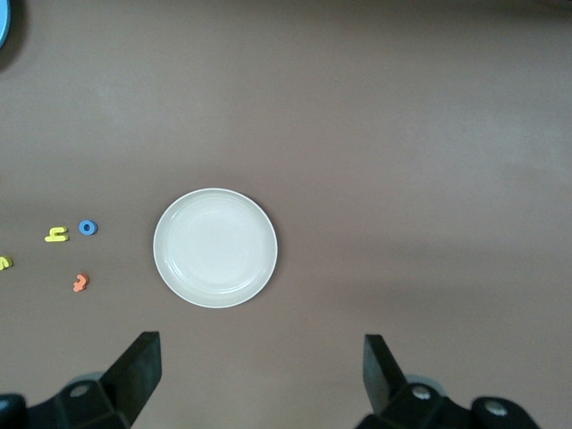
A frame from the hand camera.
The point at x=408, y=288 from the point at x=0, y=188, distance (cm)?
69.8 cm

Depth to the point at x=399, y=230, please. I need it in cm.
57.8 cm

Is distance camera to the point at x=408, y=288 smaller than 28 cm? Return a boolean.
false

Let me know the depth of the point at x=0, y=188. I need it in cm.
55.8 cm

